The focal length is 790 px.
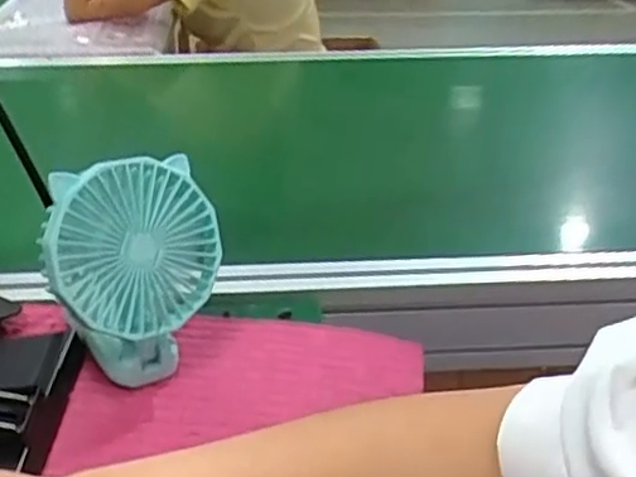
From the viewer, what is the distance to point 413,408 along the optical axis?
0.388 metres

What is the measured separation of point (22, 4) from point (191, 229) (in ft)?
3.838

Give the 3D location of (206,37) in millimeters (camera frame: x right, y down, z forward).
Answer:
(-205, -369, 1433)

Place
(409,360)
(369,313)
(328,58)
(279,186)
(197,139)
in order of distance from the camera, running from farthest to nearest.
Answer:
(279,186) → (197,139) → (328,58) → (369,313) → (409,360)

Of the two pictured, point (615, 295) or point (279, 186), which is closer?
point (615, 295)

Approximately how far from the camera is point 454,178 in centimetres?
143.7

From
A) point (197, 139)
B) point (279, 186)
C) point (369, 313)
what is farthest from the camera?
point (279, 186)

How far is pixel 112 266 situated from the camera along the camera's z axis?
1.405 ft

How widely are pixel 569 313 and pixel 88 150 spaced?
910 mm

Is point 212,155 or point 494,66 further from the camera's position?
point 212,155

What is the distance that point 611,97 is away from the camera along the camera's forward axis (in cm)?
125.8

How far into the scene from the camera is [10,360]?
48.1 centimetres

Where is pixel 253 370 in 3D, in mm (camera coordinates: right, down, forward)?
(-39, 80, 473)

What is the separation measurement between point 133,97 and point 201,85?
0.102m

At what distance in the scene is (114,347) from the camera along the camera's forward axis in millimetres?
452

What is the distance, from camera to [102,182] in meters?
0.422

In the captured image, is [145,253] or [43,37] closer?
[145,253]

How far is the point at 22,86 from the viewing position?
1165mm

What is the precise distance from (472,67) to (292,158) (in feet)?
1.121

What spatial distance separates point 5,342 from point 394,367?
9.55 inches

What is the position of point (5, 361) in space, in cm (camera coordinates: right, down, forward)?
(-19.5, 7.7, 48.0)

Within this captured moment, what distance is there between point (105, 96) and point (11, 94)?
0.526 feet

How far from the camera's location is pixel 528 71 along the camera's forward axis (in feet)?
3.737
